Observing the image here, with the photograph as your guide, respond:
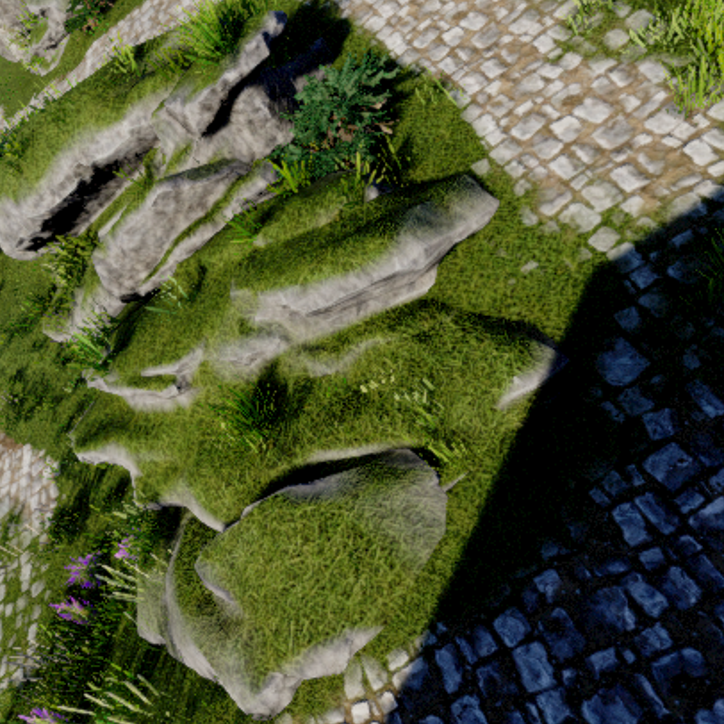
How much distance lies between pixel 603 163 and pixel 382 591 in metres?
5.14

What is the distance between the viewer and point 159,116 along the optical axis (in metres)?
9.26

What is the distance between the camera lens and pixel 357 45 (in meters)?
9.48

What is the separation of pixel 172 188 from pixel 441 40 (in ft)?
15.0

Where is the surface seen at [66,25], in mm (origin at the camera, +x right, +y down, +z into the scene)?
(-8702, -9883, 16398)

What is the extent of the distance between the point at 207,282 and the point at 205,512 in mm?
3309

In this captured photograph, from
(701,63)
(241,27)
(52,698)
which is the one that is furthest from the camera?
(52,698)

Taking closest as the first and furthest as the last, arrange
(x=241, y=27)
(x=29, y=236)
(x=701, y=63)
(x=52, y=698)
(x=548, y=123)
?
(x=701, y=63) < (x=548, y=123) < (x=241, y=27) < (x=52, y=698) < (x=29, y=236)

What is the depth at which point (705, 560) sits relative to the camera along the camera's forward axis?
446 centimetres

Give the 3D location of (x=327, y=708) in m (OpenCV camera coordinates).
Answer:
(-0.32, 3.14, 5.13)

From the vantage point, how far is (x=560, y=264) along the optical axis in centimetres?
619

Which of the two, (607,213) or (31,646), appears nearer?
(607,213)

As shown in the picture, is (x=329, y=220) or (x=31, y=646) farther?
(x=31, y=646)

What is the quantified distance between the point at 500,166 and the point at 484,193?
0.49 metres

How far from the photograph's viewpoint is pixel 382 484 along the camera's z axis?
565cm

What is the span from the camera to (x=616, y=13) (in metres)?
7.36

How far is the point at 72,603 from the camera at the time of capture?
32.3ft

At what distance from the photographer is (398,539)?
5.44m

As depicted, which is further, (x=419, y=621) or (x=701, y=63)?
(x=701, y=63)

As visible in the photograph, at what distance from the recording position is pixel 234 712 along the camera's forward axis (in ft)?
18.1

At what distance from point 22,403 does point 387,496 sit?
38.3 ft

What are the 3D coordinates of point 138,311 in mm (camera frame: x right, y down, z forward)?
(-3798, -858, 9452)

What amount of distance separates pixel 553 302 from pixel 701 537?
8.38 feet
